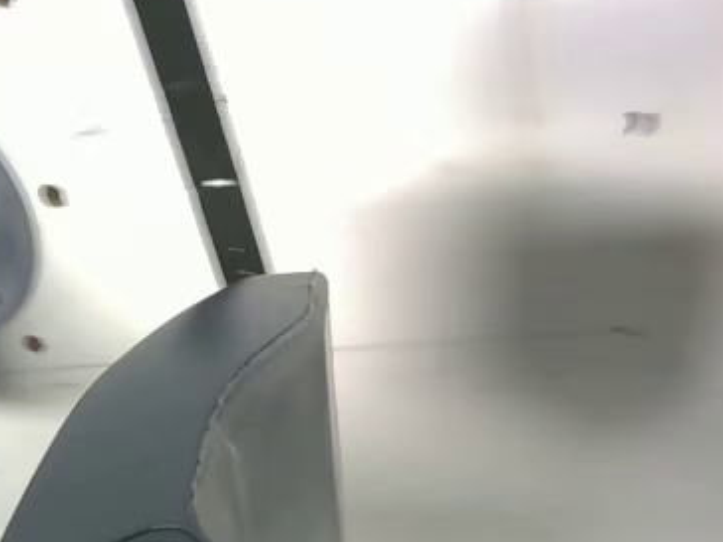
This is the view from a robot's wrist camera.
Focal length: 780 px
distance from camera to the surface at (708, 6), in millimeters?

217 mm

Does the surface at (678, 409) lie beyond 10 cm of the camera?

yes

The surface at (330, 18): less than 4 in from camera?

no

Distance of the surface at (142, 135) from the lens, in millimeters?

259 mm

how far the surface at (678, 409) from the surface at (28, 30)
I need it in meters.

0.252 m

